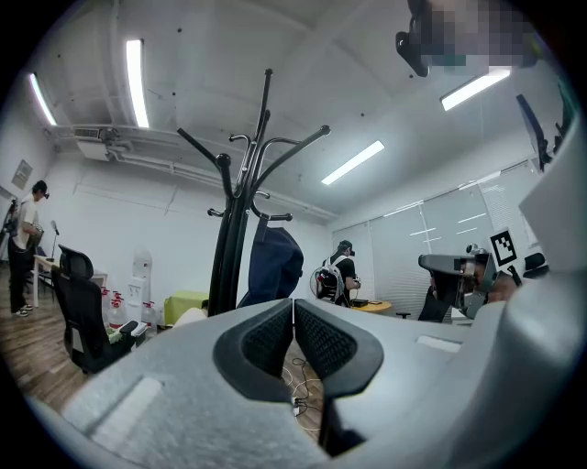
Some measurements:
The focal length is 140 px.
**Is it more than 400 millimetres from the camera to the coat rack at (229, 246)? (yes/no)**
No

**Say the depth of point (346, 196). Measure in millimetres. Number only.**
3708

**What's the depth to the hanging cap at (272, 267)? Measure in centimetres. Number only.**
26

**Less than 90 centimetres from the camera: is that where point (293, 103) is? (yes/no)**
No

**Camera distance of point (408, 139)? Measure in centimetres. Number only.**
200

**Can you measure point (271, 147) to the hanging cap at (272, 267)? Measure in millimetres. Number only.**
3390

